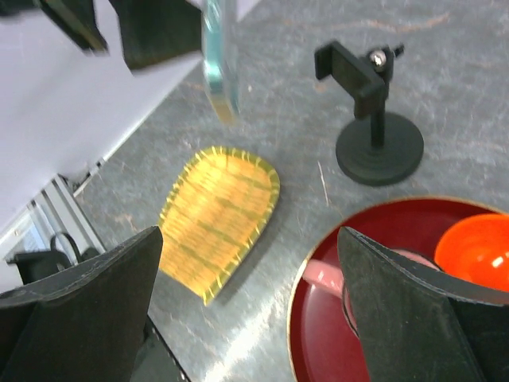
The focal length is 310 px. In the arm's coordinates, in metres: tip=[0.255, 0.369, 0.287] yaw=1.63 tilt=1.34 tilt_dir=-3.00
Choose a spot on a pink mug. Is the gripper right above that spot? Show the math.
Pink mug: at (322, 274)
Where the gripper would land: (324, 300)
Gap right in the picture ≈ 0.014 m
Gap up in the picture ≈ 0.009 m
Picture right, in the arm's axes = (cos(yaw), sin(yaw)) = (cos(1.63), sin(1.63)) = (-0.059, 0.998)
Picture up, in the arm's axes = (-sin(yaw), cos(yaw)) = (-0.998, -0.059)
Move = gap right · picture right + gap up · picture up = 0.014 · (-0.059, 0.998) + 0.009 · (-0.998, -0.059) = (-0.010, 0.013) m
New position = tip + move = (0.255, 0.369) + (-0.010, 0.013) = (0.245, 0.382) m
Length of the move = √((-0.010)² + 0.013²) = 0.016 m
Lined up (within 0.02 m)? 0.016 < 0.02, so yes
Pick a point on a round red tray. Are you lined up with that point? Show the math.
Round red tray: at (326, 350)
Where the gripper would land: (324, 300)
Gap right in the picture ≈ -0.004 m
Gap up in the picture ≈ -0.054 m
Picture right, in the arm's axes = (cos(yaw), sin(yaw)) = (cos(1.63), sin(1.63)) = (-0.059, 0.998)
Picture up, in the arm's axes = (-sin(yaw), cos(yaw)) = (-0.998, -0.059)
Move = gap right · picture right + gap up · picture up = -0.004 · (-0.059, 0.998) + (-0.054) · (-0.998, -0.059) = (0.054, -0.001) m
New position = tip + move = (0.255, 0.369) + (0.054, -0.001) = (0.309, 0.368) m
Length of the move = √(0.054² + (-0.001)²) = 0.054 m
Lined up (within 0.02 m)? 0.054 ≥ 0.02, so no
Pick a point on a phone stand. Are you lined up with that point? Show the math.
Phone stand: at (380, 146)
Where the gripper would land: (324, 300)
Gap right in the picture ≈ 0.096 m
Gap up in the picture ≈ 0.186 m
Picture right, in the arm's axes = (cos(yaw), sin(yaw)) = (cos(1.63), sin(1.63)) = (-0.059, 0.998)
Picture up, in the arm's axes = (-sin(yaw), cos(yaw)) = (-0.998, -0.059)
Move = gap right · picture right + gap up · picture up = 0.096 · (-0.059, 0.998) + 0.186 · (-0.998, -0.059) = (-0.191, 0.085) m
New position = tip + move = (0.255, 0.369) + (-0.191, 0.085) = (0.064, 0.454) m
Length of the move = √((-0.191)² + 0.085²) = 0.209 m
Lined up (within 0.02 m)? 0.209 ≥ 0.02, so no
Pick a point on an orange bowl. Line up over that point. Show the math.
Orange bowl: at (472, 248)
Where the gripper would land: (324, 300)
Gap right in the picture ≈ 0.158 m
Gap up in the picture ≈ 0.038 m
Picture right, in the arm's axes = (cos(yaw), sin(yaw)) = (cos(1.63), sin(1.63)) = (-0.059, 0.998)
Picture up, in the arm's axes = (-sin(yaw), cos(yaw)) = (-0.998, -0.059)
Move = gap right · picture right + gap up · picture up = 0.158 · (-0.059, 0.998) + 0.038 · (-0.998, -0.059) = (-0.047, 0.155) m
New position = tip + move = (0.255, 0.369) + (-0.047, 0.155) = (0.208, 0.524) m
Length of the move = √((-0.047)² + 0.155²) = 0.162 m
Lined up to begin with (within 0.02 m)? 0.162 ≥ 0.02, so no
